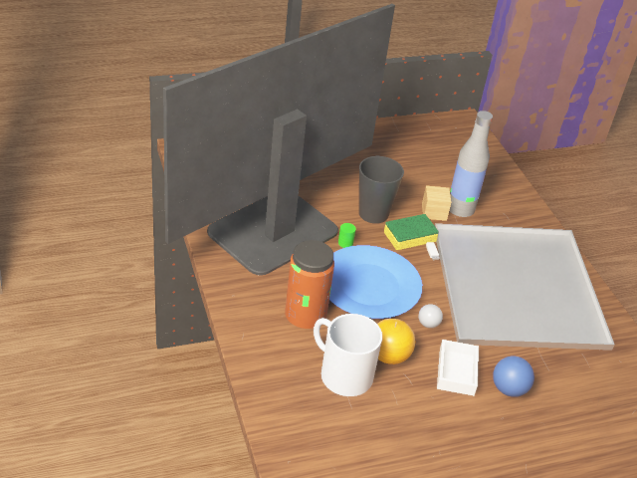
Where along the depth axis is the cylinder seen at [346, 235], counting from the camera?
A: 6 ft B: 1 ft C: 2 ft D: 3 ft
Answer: A: 6 ft
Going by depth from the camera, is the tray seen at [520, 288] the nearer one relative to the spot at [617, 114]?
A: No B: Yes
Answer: B: Yes
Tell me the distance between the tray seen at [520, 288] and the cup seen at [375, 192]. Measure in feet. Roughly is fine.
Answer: 1 ft.
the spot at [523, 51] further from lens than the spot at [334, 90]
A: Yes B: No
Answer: A: Yes
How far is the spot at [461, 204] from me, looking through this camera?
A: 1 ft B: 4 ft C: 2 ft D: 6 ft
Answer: D: 6 ft
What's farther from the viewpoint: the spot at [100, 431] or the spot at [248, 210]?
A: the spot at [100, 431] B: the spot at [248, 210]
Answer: A: the spot at [100, 431]
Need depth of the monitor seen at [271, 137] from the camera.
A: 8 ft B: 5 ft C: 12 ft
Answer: B: 5 ft
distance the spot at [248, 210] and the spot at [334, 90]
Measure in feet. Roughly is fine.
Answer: 1 ft.
